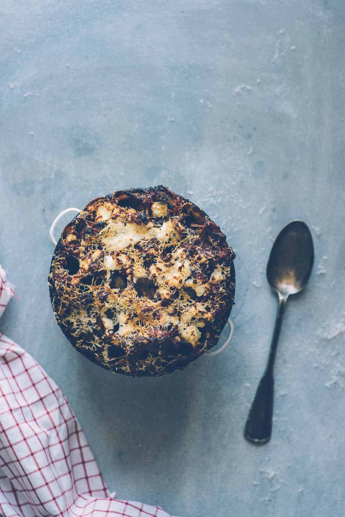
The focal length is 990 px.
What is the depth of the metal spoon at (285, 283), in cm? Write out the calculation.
Edge pixels: (301, 221), (246, 440)
Actual size across the line of sight ≈ 21.4 cm
Size in pixels = sqrt((301 - 246)^2 + (440 - 221)^2) = 226 px
Depth = focal length * actual size / size in pixels = 990 * 21.4 / 226 = 93.7 cm
